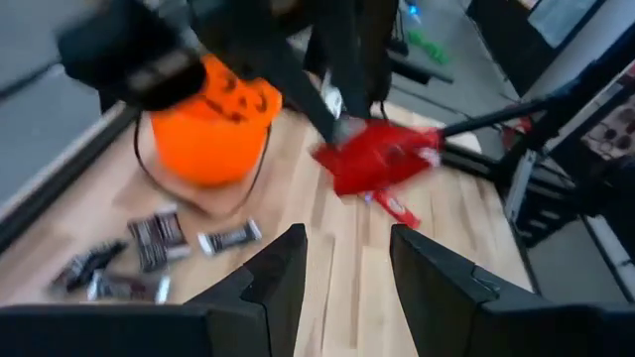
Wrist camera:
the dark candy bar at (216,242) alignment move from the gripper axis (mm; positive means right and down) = [-147, 163]
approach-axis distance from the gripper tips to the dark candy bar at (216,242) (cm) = 27
